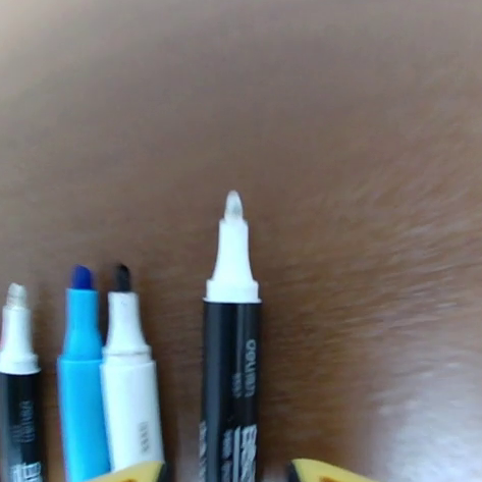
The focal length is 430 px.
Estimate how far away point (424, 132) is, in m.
0.108
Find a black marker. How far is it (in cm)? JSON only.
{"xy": [16, 368], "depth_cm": 11.6}
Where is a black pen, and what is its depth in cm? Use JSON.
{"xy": [228, 430], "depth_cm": 9.8}
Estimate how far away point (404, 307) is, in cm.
10.7
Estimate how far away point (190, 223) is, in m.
0.119
